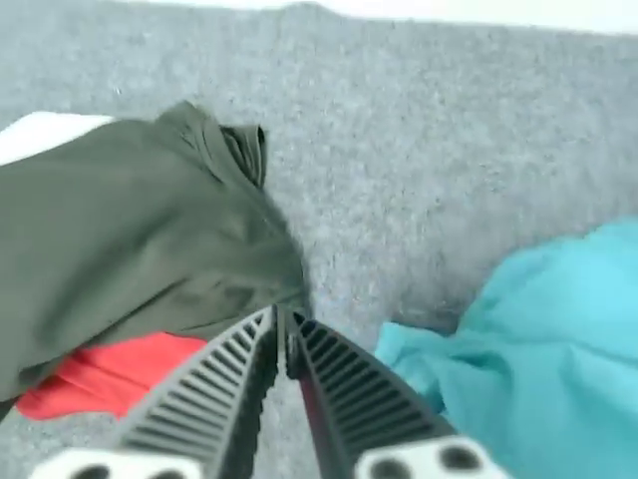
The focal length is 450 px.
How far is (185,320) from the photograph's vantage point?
277 mm

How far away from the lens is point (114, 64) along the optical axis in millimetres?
410

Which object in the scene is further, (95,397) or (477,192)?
(477,192)

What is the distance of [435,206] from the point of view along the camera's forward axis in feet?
1.130

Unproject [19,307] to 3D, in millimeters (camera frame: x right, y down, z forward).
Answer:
(-169, 37, 257)

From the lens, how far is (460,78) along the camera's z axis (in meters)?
0.382

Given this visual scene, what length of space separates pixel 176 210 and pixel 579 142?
308 millimetres

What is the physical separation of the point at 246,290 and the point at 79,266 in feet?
0.329

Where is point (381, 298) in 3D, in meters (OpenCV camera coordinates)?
(0.046, 0.040, 0.318)

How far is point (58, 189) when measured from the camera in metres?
0.295

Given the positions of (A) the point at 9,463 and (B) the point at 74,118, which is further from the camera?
(B) the point at 74,118

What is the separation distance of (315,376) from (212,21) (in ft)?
1.339

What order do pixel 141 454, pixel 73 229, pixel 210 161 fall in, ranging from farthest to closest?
pixel 210 161, pixel 73 229, pixel 141 454

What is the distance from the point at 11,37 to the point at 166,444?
498mm

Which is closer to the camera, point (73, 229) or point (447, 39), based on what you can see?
point (73, 229)

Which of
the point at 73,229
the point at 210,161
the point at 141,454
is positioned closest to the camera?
the point at 141,454

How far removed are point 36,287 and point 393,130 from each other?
274 millimetres

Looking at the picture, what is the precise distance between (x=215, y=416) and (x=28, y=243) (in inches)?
9.75

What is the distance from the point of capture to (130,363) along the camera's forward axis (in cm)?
28.3

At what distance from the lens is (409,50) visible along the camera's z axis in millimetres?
397

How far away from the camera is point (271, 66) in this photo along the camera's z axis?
39.9 centimetres

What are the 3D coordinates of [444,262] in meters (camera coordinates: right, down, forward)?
(0.093, 0.015, 0.327)

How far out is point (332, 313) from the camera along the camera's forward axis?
1.037 ft
